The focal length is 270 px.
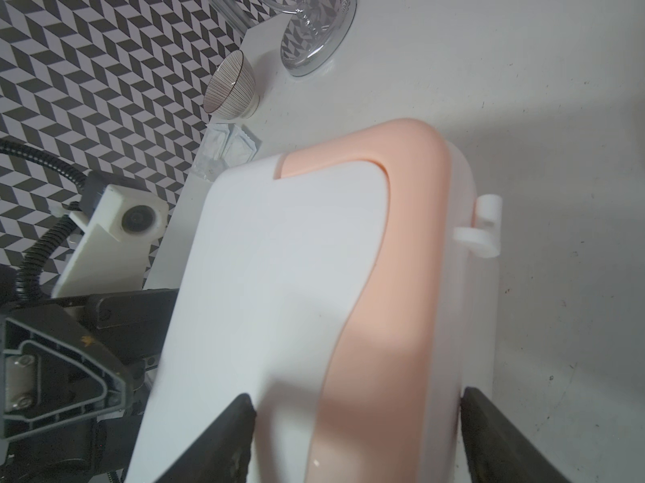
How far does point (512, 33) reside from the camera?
0.250m

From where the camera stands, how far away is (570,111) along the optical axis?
0.200m

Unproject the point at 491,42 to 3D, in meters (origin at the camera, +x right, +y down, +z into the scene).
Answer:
(0.165, -0.181, 0.261)

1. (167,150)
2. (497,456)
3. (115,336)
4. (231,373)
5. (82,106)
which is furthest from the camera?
(167,150)

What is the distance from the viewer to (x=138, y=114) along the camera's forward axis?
1.902 ft

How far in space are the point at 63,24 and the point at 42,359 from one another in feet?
1.951

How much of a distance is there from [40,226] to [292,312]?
2.108 feet

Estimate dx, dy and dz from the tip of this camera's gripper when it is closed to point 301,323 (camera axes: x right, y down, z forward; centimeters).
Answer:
(-1.4, -2.7, 0.3)

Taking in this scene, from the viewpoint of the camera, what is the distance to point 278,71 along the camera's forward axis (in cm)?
50.8

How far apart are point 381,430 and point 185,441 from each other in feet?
0.294

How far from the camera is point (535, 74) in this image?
0.225 metres

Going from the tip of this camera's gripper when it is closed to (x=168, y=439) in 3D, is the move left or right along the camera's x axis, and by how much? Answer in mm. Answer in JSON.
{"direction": "left", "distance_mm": 75}

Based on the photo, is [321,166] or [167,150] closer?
[321,166]

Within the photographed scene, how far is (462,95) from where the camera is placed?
261 millimetres

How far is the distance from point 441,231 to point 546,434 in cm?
16.6

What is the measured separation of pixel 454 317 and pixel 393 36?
0.384 metres

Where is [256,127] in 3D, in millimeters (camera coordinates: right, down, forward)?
(-113, -187, 493)

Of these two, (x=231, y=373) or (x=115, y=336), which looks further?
(x=115, y=336)

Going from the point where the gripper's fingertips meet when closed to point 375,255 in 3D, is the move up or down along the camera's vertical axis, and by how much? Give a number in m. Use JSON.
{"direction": "up", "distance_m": 0.050}

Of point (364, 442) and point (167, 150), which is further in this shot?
point (167, 150)

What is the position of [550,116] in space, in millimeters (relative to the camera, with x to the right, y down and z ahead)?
(181, -93, 206)

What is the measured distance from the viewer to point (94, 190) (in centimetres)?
18.0

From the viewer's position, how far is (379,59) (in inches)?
13.93

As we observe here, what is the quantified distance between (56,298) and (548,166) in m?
0.348

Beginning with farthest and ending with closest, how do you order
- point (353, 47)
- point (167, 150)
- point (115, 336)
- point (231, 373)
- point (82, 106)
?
point (167, 150) > point (82, 106) > point (353, 47) > point (115, 336) > point (231, 373)

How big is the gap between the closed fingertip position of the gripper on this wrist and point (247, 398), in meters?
0.033

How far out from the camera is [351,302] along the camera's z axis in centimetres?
8.7
